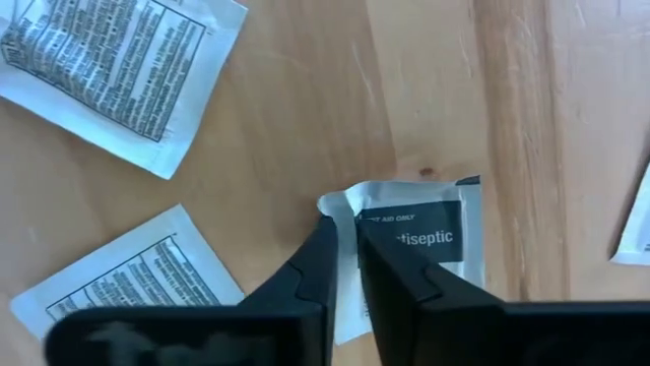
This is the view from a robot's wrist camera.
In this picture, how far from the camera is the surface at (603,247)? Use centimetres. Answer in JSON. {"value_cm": 11.6}
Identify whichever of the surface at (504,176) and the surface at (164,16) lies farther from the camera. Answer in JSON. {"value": "surface at (504,176)"}
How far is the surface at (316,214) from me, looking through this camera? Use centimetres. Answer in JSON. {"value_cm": 9.3}
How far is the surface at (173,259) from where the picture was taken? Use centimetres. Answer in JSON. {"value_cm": 9.0}
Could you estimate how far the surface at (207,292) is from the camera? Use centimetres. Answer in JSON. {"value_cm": 9.5}
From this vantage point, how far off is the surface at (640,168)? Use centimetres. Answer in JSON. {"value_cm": 10.9}
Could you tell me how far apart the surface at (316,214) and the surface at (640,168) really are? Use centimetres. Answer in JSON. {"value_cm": 10.9}
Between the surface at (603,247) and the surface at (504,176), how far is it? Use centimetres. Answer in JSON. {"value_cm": 5.4}
